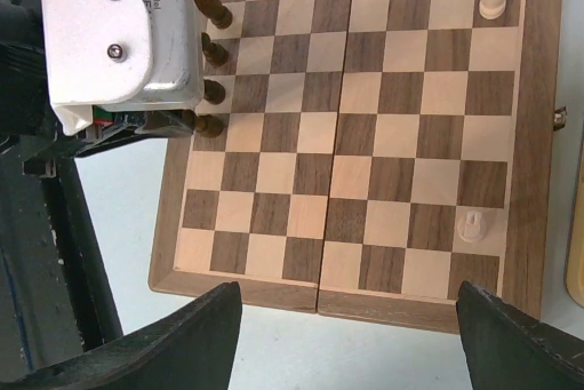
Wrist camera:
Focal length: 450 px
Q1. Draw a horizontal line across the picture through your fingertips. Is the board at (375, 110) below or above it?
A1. above

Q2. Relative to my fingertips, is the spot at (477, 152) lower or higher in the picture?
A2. higher

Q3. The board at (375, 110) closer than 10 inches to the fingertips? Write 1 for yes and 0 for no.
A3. 1

